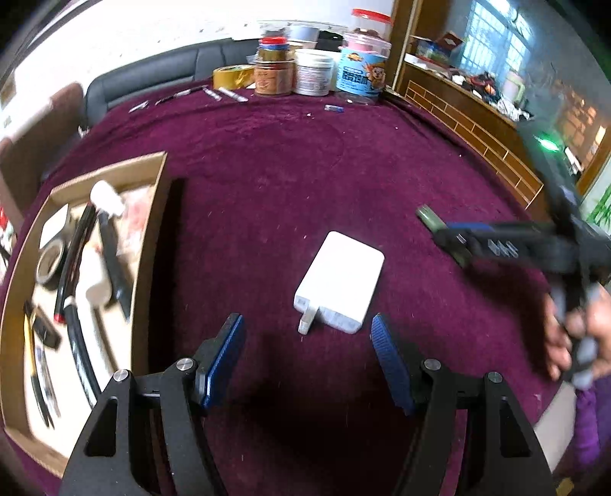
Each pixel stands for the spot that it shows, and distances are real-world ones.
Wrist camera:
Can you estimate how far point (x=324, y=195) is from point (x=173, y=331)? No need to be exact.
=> ~7 inches.
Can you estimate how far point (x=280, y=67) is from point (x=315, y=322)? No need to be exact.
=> ~18 inches.
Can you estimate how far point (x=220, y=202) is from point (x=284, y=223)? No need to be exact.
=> ~3 inches.
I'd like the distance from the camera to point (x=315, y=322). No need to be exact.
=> ~6 inches.
